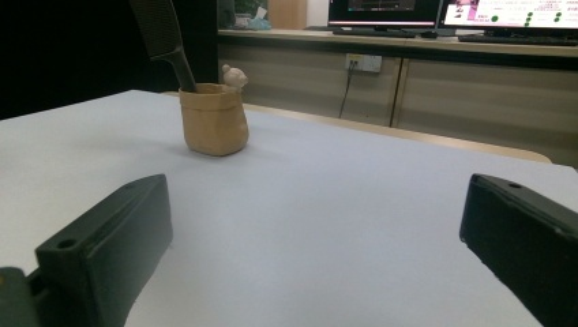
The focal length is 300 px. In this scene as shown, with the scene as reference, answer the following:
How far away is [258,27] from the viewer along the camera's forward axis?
1.913 metres

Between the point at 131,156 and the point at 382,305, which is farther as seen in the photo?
the point at 131,156

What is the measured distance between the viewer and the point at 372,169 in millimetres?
348

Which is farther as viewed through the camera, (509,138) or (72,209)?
(509,138)

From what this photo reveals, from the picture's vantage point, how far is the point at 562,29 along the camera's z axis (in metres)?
1.288

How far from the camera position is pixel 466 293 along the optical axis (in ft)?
0.635

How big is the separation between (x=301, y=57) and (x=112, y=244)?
1606 millimetres

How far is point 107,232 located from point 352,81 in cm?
154.1

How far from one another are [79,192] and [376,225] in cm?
28.8

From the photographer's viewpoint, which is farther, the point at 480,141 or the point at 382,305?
the point at 480,141

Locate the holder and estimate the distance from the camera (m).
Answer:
(213,119), 0.351 m

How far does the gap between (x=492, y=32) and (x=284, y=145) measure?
5.018 ft

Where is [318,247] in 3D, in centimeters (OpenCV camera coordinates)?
(2.4, 6.5, 23.0)

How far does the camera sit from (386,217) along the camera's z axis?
0.872 ft

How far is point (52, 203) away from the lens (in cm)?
27.5

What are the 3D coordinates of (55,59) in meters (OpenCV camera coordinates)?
(-0.700, -0.316, 0.882)

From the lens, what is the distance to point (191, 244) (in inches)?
9.08

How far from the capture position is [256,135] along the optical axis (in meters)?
0.439
